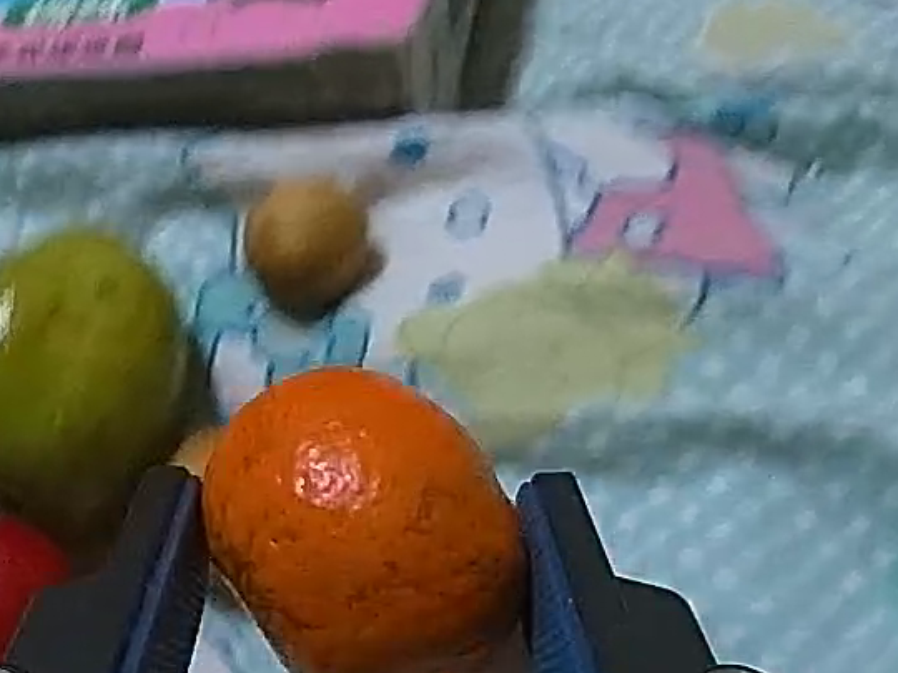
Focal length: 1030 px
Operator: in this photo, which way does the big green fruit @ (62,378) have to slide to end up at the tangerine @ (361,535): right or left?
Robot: right
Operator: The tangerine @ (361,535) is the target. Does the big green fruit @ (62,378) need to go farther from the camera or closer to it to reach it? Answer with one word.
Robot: closer
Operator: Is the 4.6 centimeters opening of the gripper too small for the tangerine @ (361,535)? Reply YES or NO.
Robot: NO
